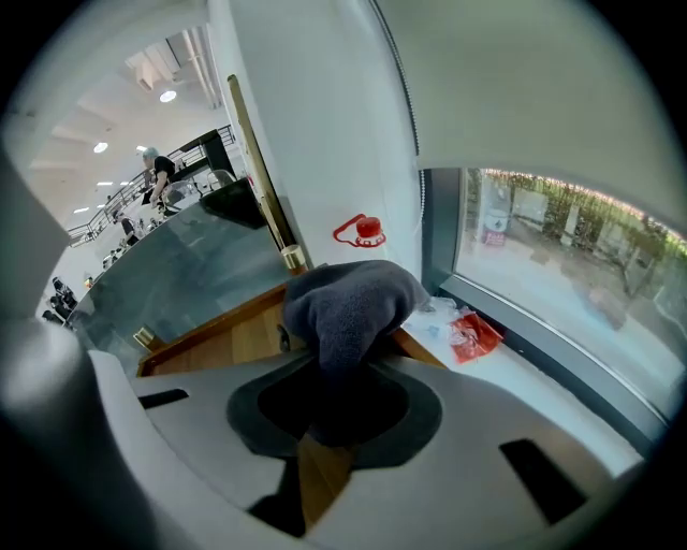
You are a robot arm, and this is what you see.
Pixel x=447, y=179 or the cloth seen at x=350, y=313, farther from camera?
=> Pixel x=447, y=179 is farther.
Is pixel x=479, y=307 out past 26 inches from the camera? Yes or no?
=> no
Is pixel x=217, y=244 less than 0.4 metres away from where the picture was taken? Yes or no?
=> yes
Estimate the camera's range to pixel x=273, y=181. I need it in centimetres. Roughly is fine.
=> The depth is 22 centimetres.
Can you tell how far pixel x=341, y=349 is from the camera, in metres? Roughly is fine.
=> Somewhere near 0.09 metres.
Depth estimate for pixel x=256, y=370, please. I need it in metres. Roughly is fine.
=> About 0.07 metres.
